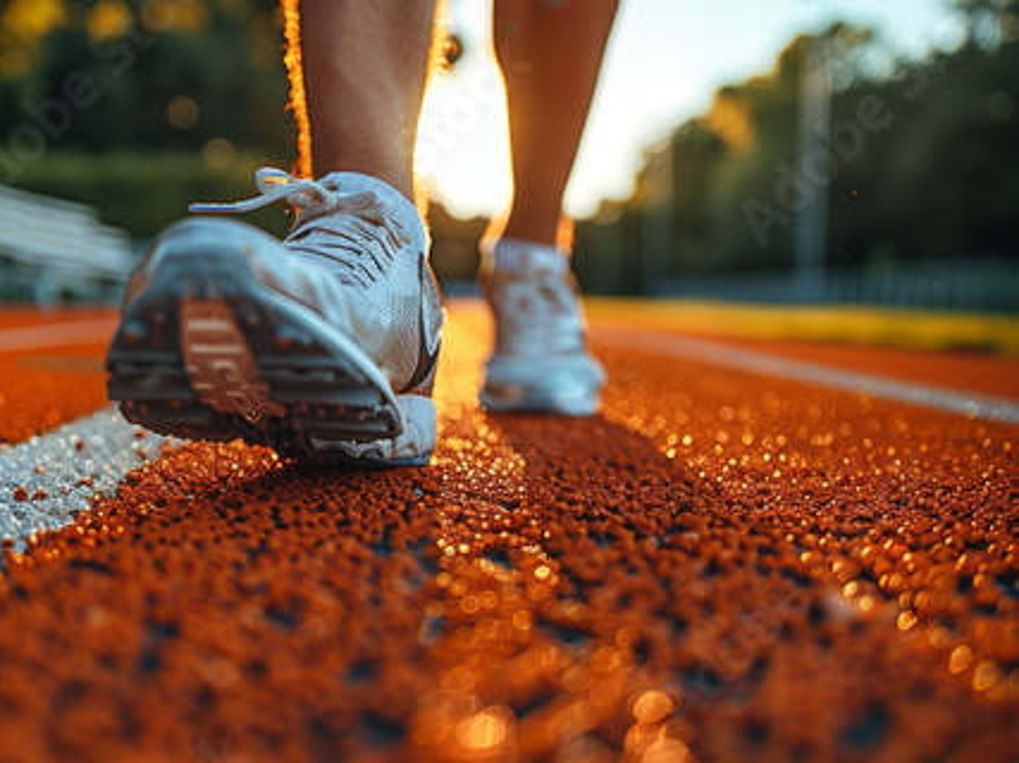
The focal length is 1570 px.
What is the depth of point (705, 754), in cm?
56.5
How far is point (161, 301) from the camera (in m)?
0.77
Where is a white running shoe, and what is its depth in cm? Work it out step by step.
Location: (289, 327)
Opposite edges: (110, 346), (442, 313)
Size in the image = √((442 - 110)² + (346 - 313)²) = 334 px
Physical size ≈ 17.1 cm
Distance from the camera = focal length × physical size / size in the image = 1570 × 17.1 / 334 = 80.4 cm
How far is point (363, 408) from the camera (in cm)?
81.3
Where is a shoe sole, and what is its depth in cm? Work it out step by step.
Location: (251, 370)
Opposite edges: (120, 320), (428, 449)
Size in the image = √((428 - 120)² + (449 - 320)²) = 334 px
Physical size ≈ 16.9 cm
Distance from the camera = focal length × physical size / size in the image = 1570 × 16.9 / 334 = 79.4 cm
